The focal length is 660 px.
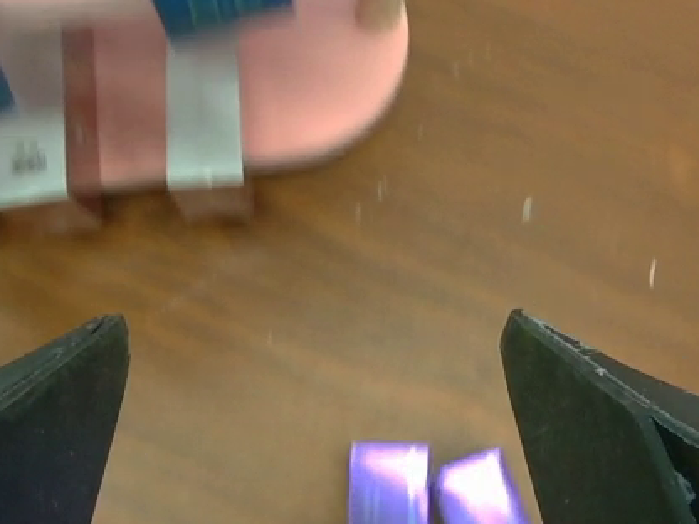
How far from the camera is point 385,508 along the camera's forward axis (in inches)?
13.02

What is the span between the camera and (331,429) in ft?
1.27

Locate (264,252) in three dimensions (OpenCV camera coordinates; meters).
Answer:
(-0.054, -0.006, 0.415)

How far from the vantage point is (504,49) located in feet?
1.52

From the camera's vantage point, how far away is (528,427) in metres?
0.14

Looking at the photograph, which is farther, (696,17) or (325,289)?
(696,17)

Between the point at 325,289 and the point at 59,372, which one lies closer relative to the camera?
the point at 59,372

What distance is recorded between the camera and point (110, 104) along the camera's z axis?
412 mm

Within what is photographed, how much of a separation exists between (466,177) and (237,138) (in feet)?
0.53

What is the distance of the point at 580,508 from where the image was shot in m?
0.11

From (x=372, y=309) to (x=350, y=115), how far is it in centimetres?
12.2

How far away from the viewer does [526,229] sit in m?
0.43

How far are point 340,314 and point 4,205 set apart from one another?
7.79 inches

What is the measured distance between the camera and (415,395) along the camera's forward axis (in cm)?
39.3

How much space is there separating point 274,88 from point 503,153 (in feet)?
0.51

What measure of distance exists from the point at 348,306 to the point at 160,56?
0.20 m

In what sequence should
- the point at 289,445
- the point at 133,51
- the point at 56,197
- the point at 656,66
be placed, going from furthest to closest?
the point at 656,66
the point at 133,51
the point at 289,445
the point at 56,197

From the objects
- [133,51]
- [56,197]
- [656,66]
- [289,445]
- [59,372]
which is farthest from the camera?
[656,66]

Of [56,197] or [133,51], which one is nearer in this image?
[56,197]

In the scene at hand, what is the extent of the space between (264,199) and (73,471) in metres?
0.32

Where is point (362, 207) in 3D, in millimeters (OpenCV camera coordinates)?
(8, -35, 426)

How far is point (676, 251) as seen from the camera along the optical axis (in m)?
0.42

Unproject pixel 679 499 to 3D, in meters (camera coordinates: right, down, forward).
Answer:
(0.039, 0.028, 0.081)
